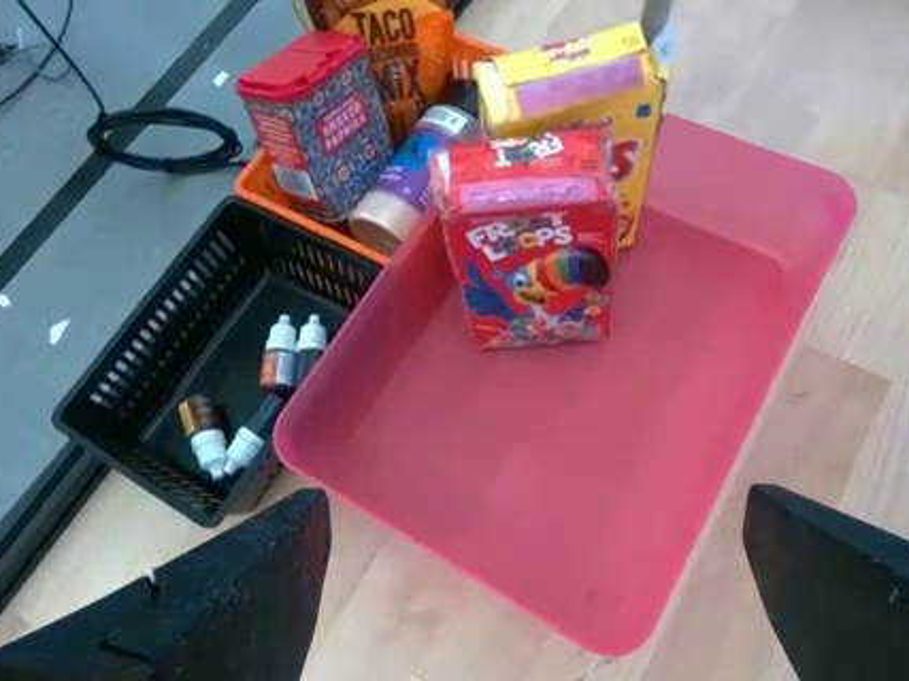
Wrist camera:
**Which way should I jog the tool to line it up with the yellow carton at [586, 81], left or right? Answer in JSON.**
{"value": "right"}

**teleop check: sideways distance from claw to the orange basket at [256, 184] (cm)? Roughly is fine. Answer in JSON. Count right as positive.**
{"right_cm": -13}

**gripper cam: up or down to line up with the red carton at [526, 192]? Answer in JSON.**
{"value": "up"}

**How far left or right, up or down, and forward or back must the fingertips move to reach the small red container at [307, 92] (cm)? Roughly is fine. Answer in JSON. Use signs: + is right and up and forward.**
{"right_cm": -9, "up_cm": 8, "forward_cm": 28}

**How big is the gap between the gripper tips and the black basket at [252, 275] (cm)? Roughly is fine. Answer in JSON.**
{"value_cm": 35}

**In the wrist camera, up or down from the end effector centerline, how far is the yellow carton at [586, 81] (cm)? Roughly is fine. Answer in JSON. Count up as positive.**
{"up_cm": 8}

